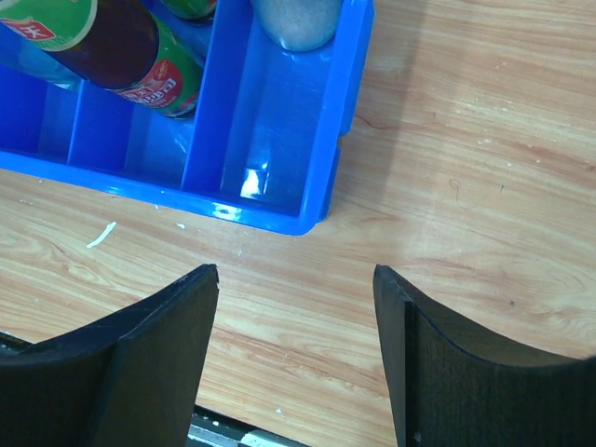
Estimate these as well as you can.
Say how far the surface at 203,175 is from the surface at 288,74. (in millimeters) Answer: 100
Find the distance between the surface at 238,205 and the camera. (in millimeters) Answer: 224
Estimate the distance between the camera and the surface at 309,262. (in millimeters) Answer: 303
